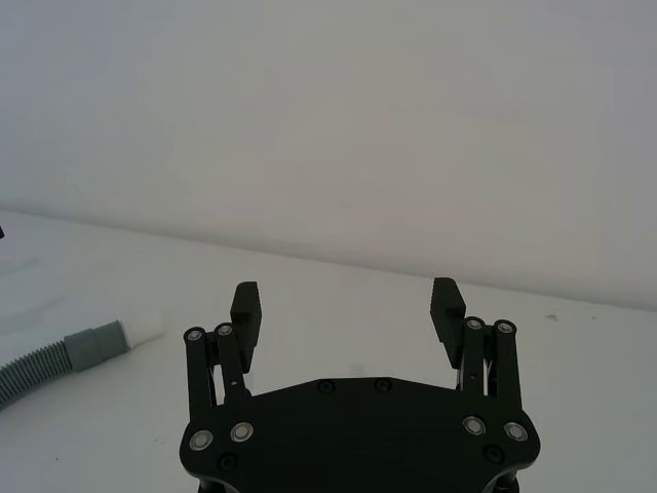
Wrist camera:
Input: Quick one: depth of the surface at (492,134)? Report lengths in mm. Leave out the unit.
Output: 311
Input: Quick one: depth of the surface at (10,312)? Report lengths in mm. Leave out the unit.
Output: 335
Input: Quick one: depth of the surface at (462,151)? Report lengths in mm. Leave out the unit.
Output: 323
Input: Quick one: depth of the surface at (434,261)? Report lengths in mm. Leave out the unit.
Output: 381
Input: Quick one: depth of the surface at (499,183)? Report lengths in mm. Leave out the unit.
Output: 327
